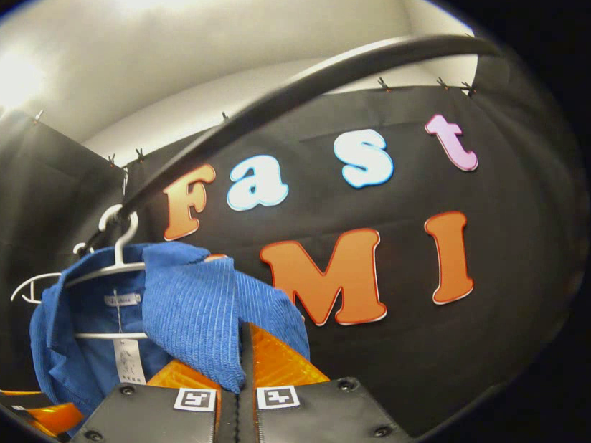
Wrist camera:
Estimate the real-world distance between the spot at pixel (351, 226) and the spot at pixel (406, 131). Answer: 528 mm
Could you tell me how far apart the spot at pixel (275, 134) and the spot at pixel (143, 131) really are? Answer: 1544 mm
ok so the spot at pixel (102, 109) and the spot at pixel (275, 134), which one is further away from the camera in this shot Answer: the spot at pixel (102, 109)
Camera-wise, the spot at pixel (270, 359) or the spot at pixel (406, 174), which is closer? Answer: the spot at pixel (270, 359)
